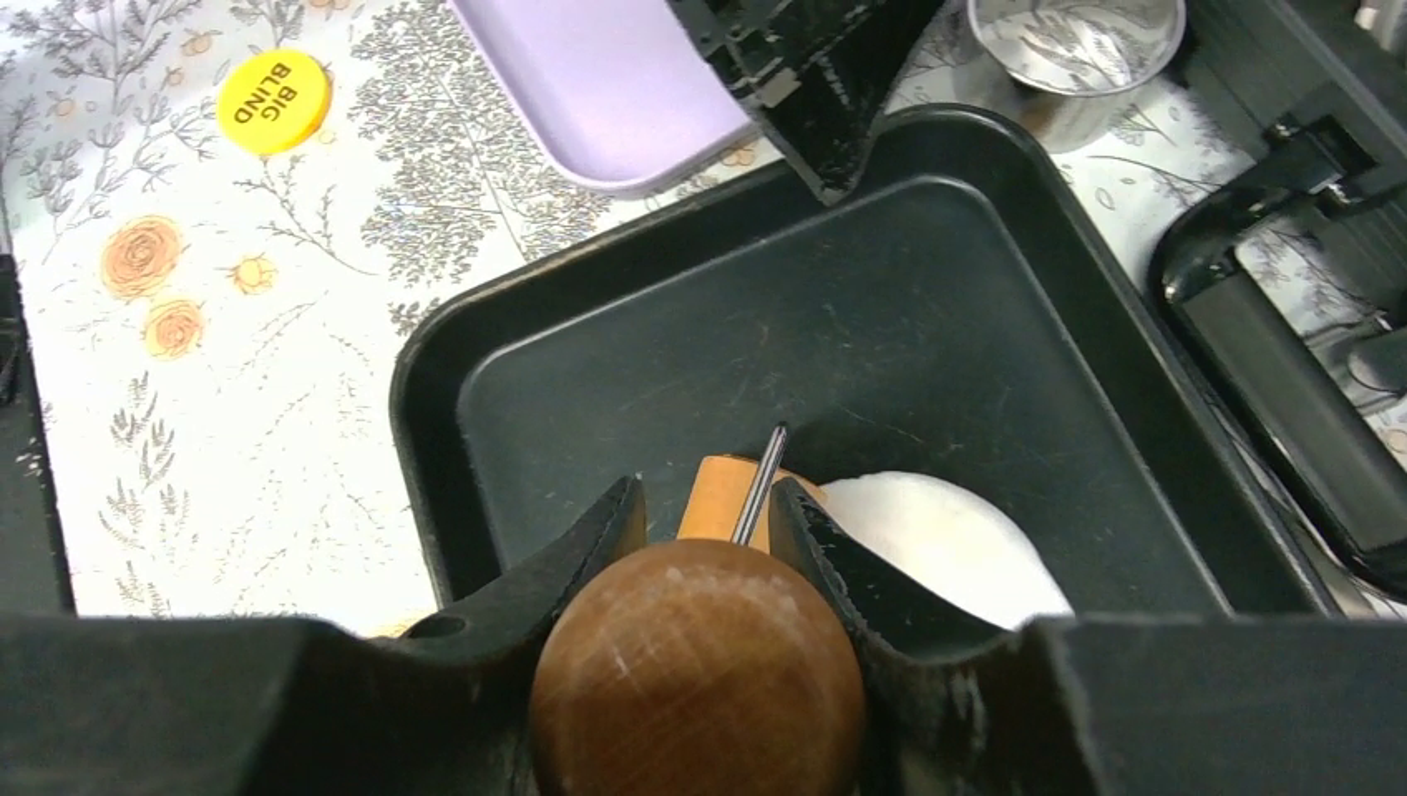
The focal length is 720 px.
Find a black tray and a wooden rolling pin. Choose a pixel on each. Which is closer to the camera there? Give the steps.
Black tray: pixel (916, 319), depth ≈ 25.4 cm
Wooden rolling pin: pixel (696, 684), depth ≈ 6.8 cm
Depths: 6.8 < 25.4
Closer: wooden rolling pin
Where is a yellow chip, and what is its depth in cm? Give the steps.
Location: (276, 95)
Edge pixels: (233, 142), (314, 61)
Size in the image = √((314 − 233)² + (142 − 61)²) = 115 px
True size ≈ 5.0 cm
Distance = focal length × true size ÷ size in the image = 720 × 5.0 ÷ 115 = 31.3 cm
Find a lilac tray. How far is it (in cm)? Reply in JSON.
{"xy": [628, 108], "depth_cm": 29.1}
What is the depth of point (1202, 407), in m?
0.208
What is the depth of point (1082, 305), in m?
0.235
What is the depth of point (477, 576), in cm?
24.2
